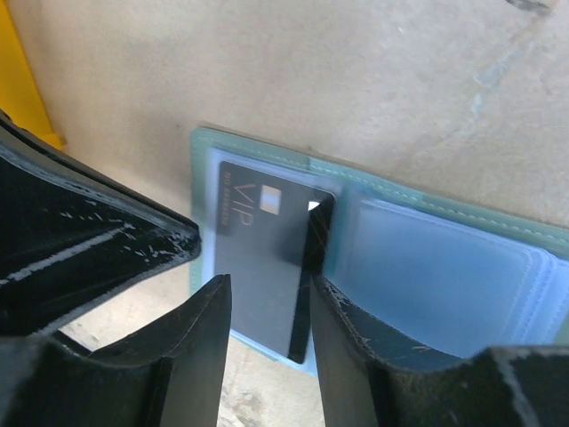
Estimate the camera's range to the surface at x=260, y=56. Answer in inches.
5.7 in
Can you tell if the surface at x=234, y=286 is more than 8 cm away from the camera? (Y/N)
Y
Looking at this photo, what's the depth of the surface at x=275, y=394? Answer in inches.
8.3 in
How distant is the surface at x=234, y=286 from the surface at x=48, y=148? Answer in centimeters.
10.0 cm
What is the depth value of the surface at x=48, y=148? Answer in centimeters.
13.0 cm
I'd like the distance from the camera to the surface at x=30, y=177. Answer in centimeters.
11.4 cm
